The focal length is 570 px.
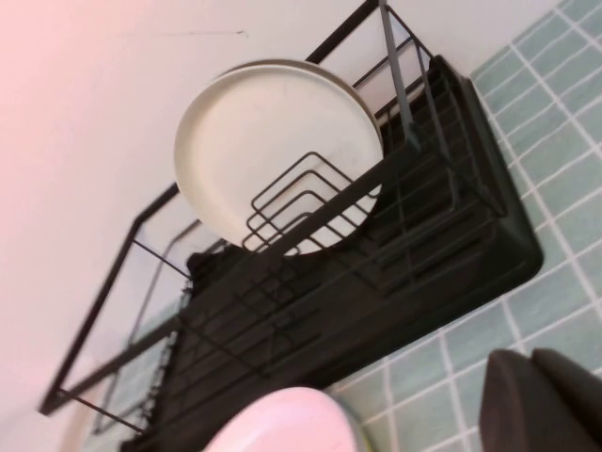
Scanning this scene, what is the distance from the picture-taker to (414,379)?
33.6 centimetres

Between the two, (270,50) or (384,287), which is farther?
(270,50)

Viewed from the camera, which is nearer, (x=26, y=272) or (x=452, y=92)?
(x=452, y=92)

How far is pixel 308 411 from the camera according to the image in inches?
14.89

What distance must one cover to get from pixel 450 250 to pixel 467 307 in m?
0.037

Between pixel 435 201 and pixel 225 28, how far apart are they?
272mm

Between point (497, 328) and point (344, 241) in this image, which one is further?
point (344, 241)

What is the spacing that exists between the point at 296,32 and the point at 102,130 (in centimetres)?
23.2

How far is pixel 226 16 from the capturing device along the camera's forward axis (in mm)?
534

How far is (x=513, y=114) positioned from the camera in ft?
1.355

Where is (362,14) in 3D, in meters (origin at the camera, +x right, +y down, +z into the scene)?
(0.057, -0.179, 0.468)

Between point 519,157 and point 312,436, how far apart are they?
0.228 metres

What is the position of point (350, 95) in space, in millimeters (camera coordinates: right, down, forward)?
(45, -108, 449)

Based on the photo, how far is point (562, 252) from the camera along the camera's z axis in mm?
313

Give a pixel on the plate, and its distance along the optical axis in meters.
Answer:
[274,141], 0.503 meters

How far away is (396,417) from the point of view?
32.8 cm

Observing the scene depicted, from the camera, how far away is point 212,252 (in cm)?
65.3

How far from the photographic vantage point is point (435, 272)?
354mm
